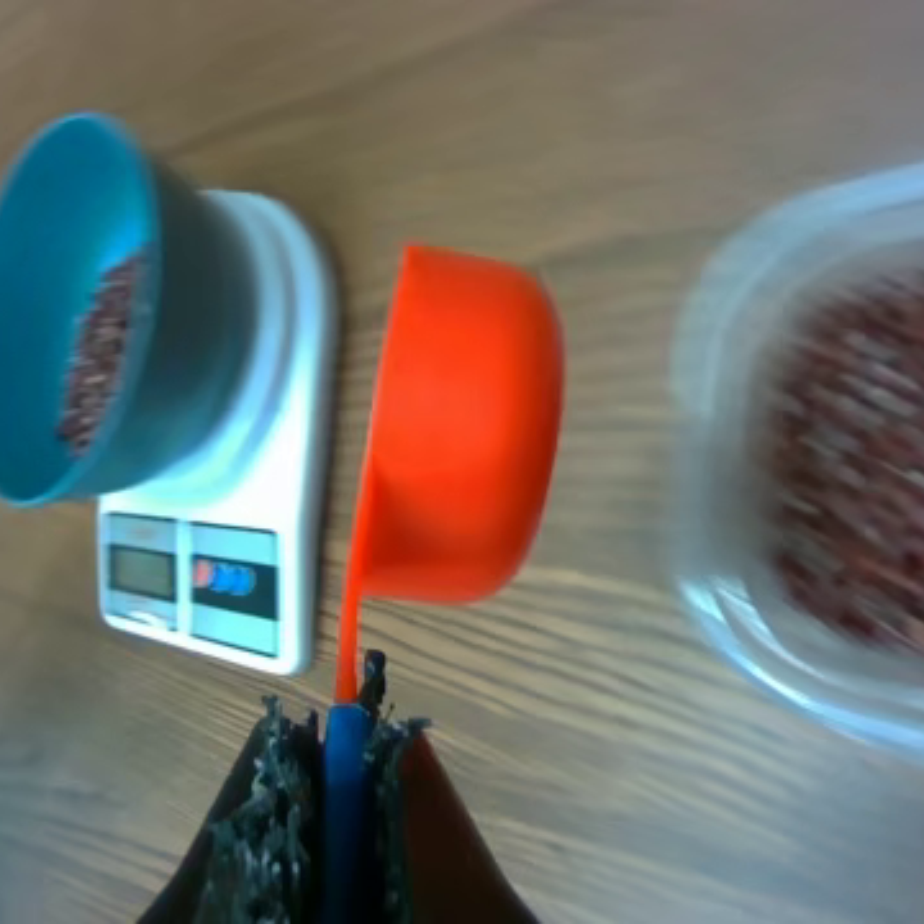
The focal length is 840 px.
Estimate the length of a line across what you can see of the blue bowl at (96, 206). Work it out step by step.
True span ≈ 13.5 cm
Opposite edges: (65, 500), (145, 152)
Span in the image = sqrt((145 - 65)^2 + (500 - 152)^2) = 357 px
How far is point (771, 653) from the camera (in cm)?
18.0
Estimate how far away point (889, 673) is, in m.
0.179
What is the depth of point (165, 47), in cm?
51.0
